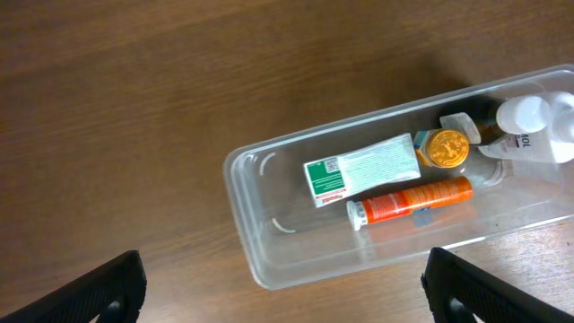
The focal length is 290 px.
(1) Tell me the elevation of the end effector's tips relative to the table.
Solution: about 25.8cm
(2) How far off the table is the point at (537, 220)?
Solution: about 9.1cm
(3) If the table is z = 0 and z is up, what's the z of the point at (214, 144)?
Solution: about 0.0cm
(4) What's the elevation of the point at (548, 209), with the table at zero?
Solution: about 8.2cm
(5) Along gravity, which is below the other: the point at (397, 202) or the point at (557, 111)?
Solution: the point at (397, 202)
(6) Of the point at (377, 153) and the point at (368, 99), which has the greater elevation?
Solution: the point at (377, 153)
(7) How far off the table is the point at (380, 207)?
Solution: about 3.4cm
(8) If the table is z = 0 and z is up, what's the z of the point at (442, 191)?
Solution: about 3.2cm
